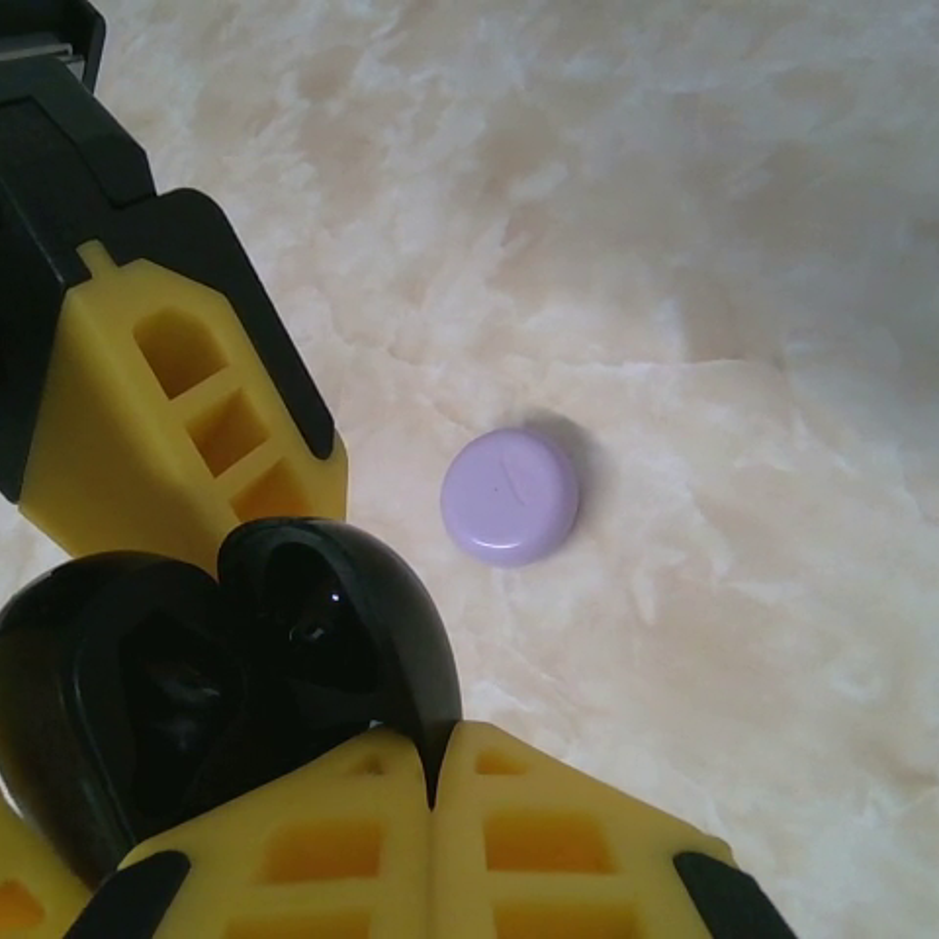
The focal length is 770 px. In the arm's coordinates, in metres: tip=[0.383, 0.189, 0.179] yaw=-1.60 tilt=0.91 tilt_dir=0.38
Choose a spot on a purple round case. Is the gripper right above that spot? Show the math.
Purple round case: pixel (511, 495)
Going straight down, the gripper lands at: (679, 767)
Gap right in the picture ≈ -0.043 m
Gap up in the picture ≈ 0.087 m
Picture right, in the arm's axes = (cos(yaw), sin(yaw)) = (cos(-1.60), sin(-1.60)) = (-0.029, -1.000)
Picture up, in the arm's axes = (-sin(yaw), cos(yaw)) = (1.000, -0.029)
Move = gap right × picture right + gap up × picture up = -0.043 × (-0.029, -1.000) + 0.087 × (1.000, -0.029) = (0.088, 0.040) m
Goal = tip + move = (0.383, 0.189) + (0.088, 0.040) = (0.471, 0.229) m
Length of the move = √(0.088² + 0.040²) = 0.097 m
Lined up (within 0.02 m)? 0.097 ≥ 0.02, so no
